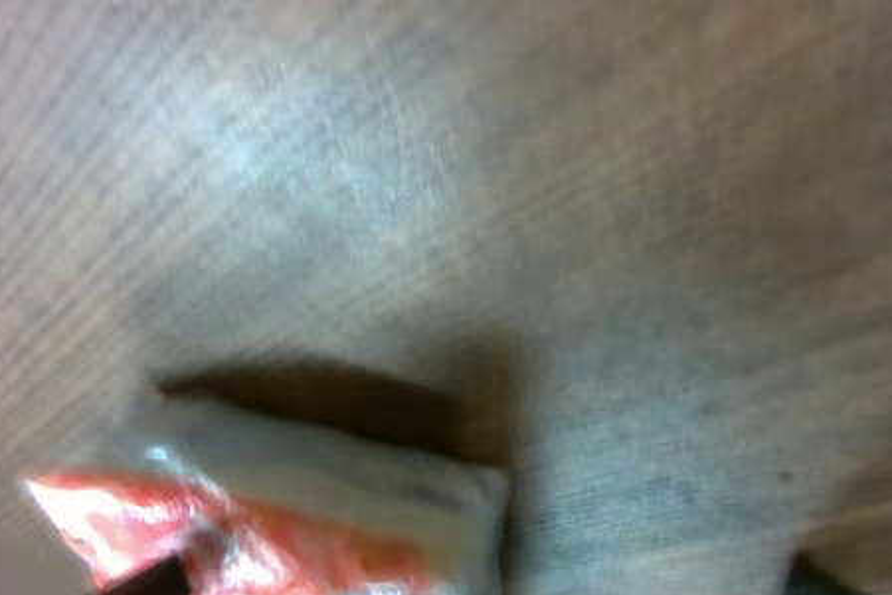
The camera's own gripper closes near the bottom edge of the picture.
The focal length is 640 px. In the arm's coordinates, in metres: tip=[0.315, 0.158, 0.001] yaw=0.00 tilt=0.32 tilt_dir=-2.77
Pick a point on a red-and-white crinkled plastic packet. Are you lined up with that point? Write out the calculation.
Red-and-white crinkled plastic packet: at (327, 526)
Where the gripper would land: (485, 588)
Gap right in the picture ≈ -0.022 m
Gap up in the picture ≈ 0.010 m
Picture right, in the arm's axes = (cos(yaw), sin(yaw)) = (cos(0.00), sin(0.00)) = (1.000, 0.000)
Picture up, in the arm's axes = (-sin(yaw), cos(yaw)) = (0.000, 1.000)
Move = gap right * picture right + gap up * picture up = -0.022 * (1.000, 0.000) + 0.010 * (0.000, 1.000) = (-0.022, 0.010) m
New position = tip + move = (0.315, 0.158) + (-0.022, 0.010) = (0.293, 0.168) m
Distance to move = sqrt((-0.022)^2 + 0.010^2) = 0.024 m
Lined up (within 0.02 m)? 0.024 >= 0.02, so no
